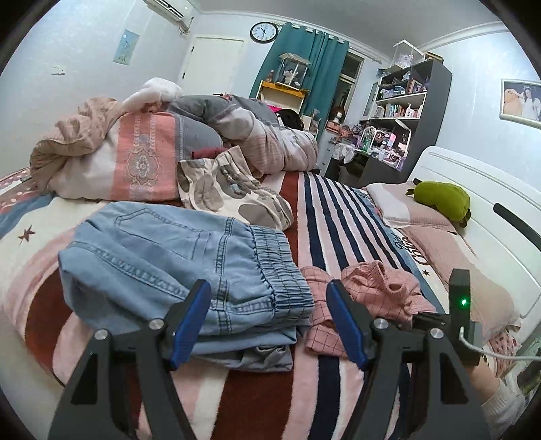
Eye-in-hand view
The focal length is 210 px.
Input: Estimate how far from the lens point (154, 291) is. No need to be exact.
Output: 15 centimeters
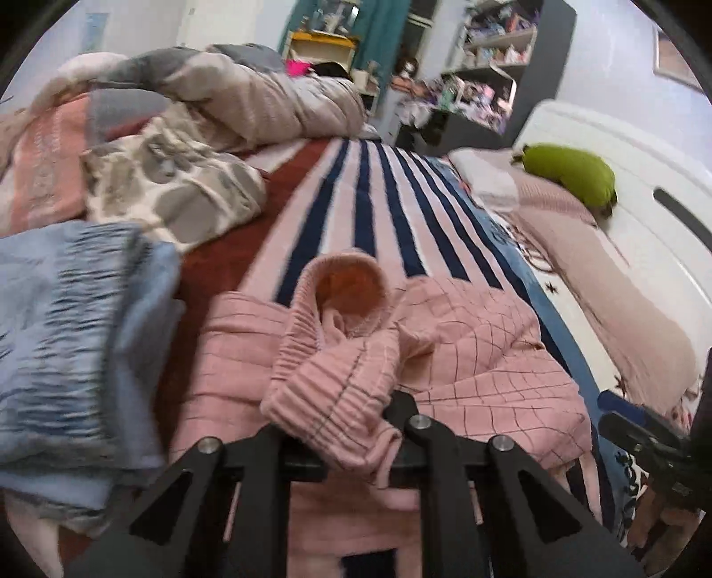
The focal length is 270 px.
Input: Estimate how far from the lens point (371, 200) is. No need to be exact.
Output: 49 centimeters
